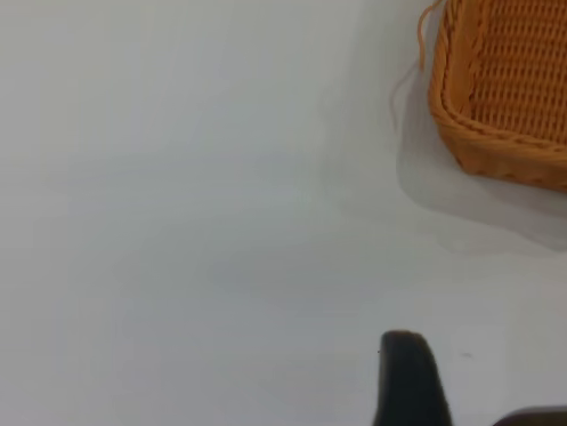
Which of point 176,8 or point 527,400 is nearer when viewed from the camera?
point 527,400

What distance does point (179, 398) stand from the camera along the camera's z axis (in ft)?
1.54

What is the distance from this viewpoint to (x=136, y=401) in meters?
0.47

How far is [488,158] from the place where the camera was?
48.3 centimetres

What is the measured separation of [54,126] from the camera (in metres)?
0.57

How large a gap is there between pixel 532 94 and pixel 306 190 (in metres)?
0.20

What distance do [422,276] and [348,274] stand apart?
0.176 ft

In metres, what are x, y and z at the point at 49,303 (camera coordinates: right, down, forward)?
(-0.167, 0.065, 0.506)

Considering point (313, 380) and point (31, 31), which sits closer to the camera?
point (313, 380)

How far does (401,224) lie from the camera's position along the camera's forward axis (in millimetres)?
527

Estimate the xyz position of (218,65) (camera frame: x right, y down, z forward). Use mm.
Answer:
(-55, -126, 598)

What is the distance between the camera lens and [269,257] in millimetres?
517

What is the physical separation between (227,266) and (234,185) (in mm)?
69

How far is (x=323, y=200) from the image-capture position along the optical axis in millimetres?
538

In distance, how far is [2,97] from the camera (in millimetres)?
587

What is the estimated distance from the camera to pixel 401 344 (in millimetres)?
118

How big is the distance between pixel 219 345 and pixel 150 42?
0.28 meters

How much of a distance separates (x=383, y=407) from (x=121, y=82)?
53.3 centimetres

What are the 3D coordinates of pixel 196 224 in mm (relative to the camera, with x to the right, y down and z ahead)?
(-66, 9, 532)

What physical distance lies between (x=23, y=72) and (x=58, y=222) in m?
0.15

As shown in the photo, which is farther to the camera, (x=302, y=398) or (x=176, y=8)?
(x=176, y=8)
